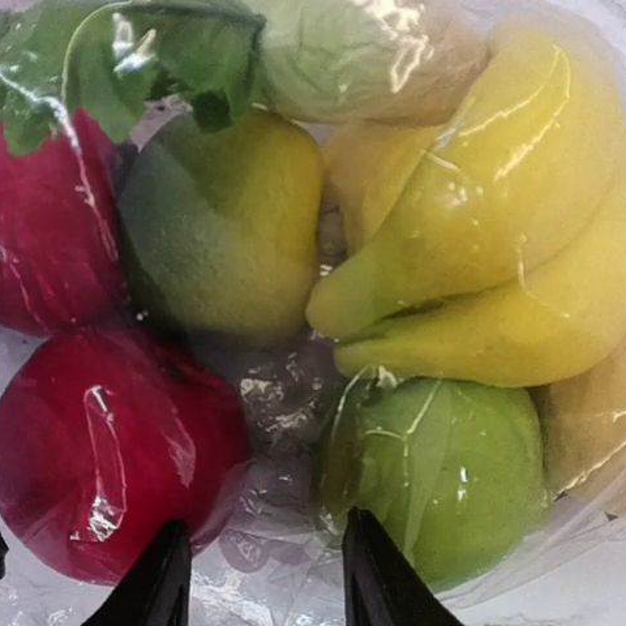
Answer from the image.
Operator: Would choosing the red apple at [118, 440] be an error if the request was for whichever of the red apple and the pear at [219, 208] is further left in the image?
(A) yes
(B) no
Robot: B
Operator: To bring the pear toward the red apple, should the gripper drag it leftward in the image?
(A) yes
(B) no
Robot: A
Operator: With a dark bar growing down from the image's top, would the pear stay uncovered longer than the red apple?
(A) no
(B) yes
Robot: A
